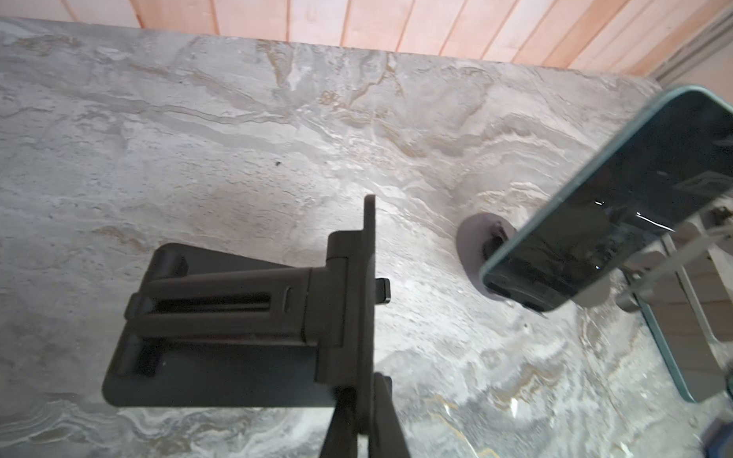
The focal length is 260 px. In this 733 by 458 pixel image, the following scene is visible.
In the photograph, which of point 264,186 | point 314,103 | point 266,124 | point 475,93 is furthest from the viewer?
point 475,93

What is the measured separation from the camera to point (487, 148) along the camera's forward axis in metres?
0.321

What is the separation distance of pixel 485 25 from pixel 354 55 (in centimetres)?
19.9

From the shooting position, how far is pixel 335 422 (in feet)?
0.229

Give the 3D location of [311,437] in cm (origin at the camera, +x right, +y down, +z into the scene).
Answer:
(-3.5, 12.6, 16.6)

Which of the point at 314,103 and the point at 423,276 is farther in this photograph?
the point at 314,103

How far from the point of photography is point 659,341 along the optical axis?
28.5 centimetres

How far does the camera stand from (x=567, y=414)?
0.225 m

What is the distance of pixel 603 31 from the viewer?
17.54 inches

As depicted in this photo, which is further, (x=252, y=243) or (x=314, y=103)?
(x=314, y=103)

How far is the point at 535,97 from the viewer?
15.56 inches

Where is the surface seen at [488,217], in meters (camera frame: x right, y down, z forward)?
(0.127, -0.010, 0.280)

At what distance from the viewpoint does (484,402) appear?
0.681 ft

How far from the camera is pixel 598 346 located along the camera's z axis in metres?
0.263

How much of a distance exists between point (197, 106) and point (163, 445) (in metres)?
0.230

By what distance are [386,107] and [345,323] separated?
10.56 inches

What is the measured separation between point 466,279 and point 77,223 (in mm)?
295

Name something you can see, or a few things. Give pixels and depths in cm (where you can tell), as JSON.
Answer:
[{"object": "phone", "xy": [646, 191], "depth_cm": 15.4}, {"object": "separate black folding stand", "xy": [237, 322]}]
